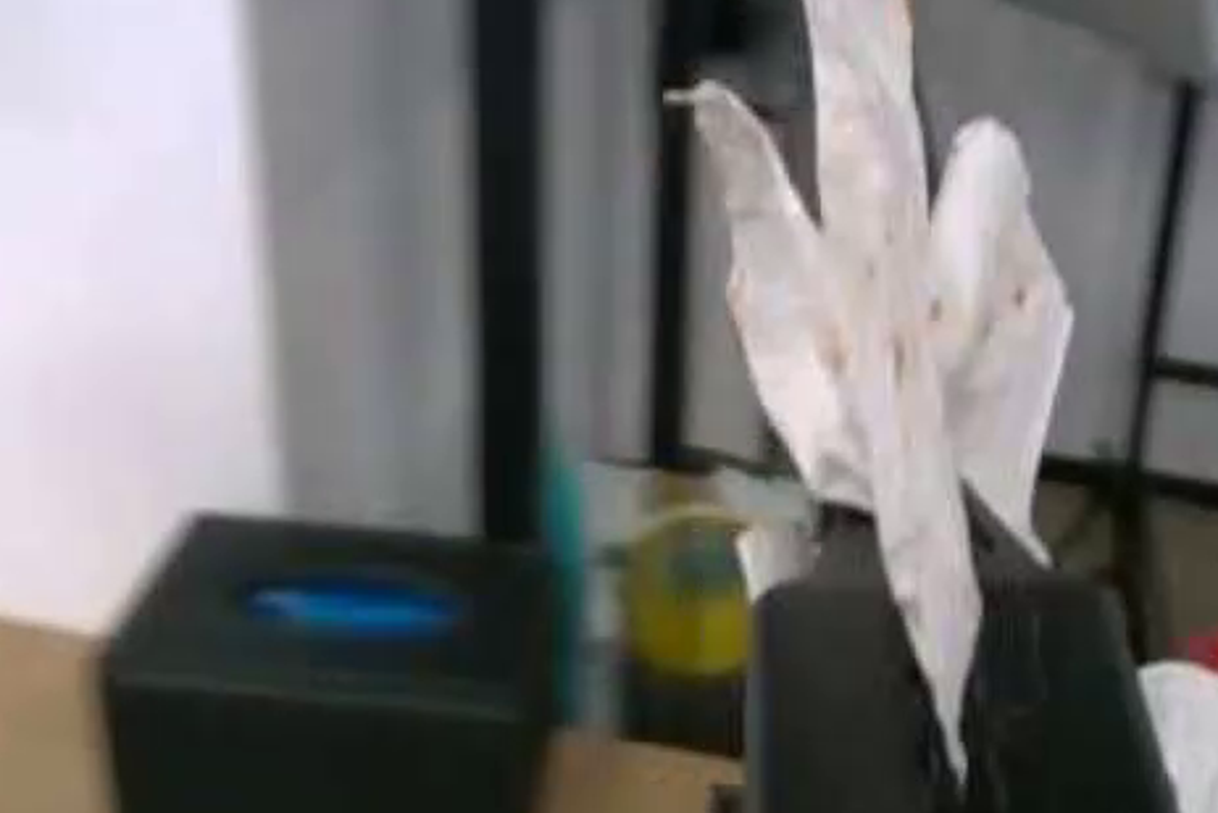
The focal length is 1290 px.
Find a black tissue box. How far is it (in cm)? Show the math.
Position in the image: (330, 693)
Opposite edges: (102, 688), (550, 721)
Apparent span = √((550 − 102)² + (721 − 688)²) = 449 px
Physical span ≈ 20.6 cm
Depth = focal length × physical span / apparent span = 1290 × 20.6 / 449 = 59.2 cm
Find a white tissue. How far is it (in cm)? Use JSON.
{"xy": [898, 324], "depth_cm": 13.0}
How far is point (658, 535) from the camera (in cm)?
106.3
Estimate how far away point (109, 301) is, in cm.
70.8
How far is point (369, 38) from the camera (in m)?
0.77
